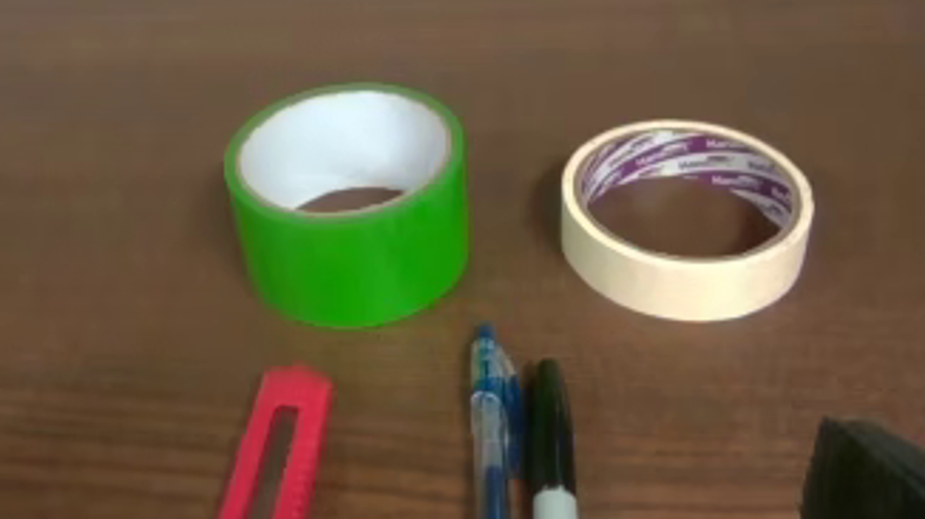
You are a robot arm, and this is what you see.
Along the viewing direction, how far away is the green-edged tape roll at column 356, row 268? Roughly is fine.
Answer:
The green-edged tape roll at column 356, row 268 lies at roughly 32 centimeters from the camera.
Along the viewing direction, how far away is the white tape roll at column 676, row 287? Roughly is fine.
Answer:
The white tape roll at column 676, row 287 lies at roughly 32 centimeters from the camera.
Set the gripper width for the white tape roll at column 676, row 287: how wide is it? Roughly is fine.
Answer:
In reality, the white tape roll at column 676, row 287 is 9 centimeters wide.
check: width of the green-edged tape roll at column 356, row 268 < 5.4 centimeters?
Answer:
nope
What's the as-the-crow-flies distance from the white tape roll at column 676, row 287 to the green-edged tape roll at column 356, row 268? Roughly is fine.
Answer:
The white tape roll at column 676, row 287 and the green-edged tape roll at column 356, row 268 sit about 11 centimeters from each other.
